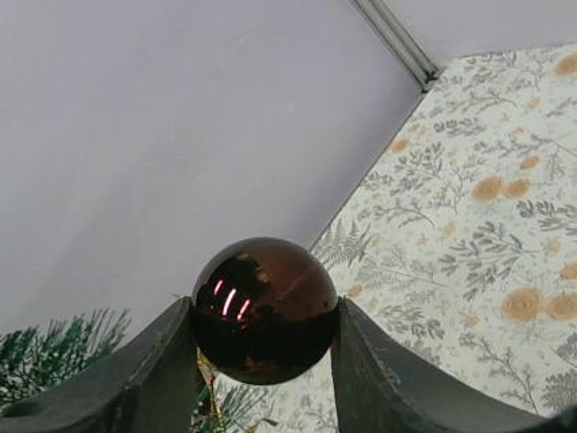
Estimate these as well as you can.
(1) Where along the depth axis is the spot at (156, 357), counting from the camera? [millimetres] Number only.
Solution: 97
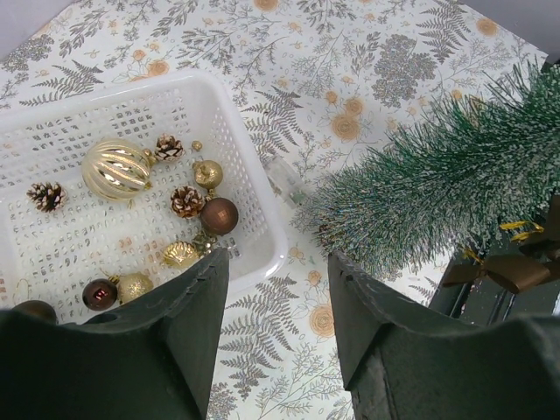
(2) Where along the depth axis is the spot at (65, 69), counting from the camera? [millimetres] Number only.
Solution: 500
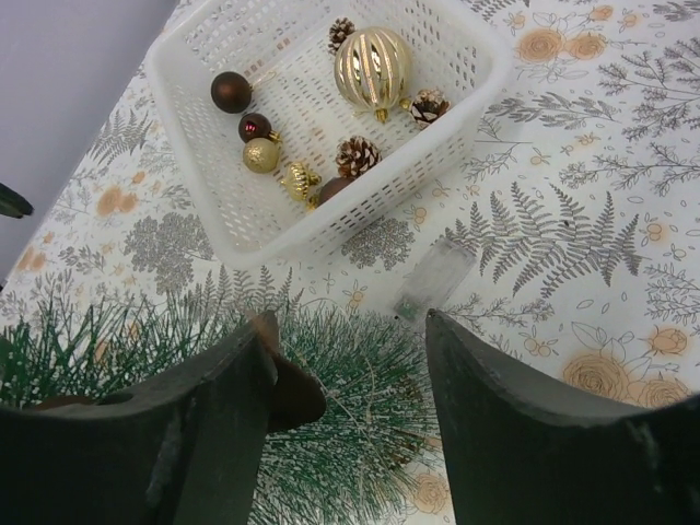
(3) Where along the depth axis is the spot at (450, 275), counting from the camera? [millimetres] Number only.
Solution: 364
